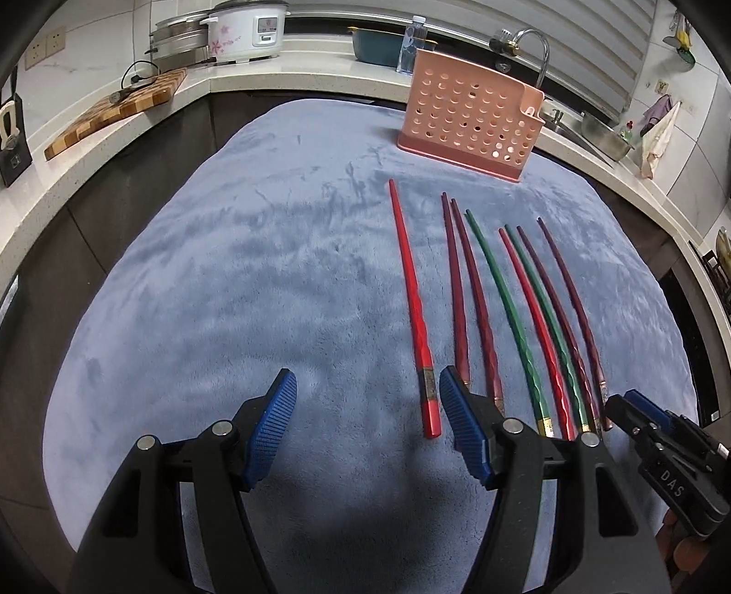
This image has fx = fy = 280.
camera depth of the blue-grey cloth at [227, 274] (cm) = 17
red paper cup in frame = No
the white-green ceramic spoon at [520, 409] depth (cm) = Can't see any white-green ceramic spoon
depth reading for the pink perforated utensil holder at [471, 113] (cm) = 28
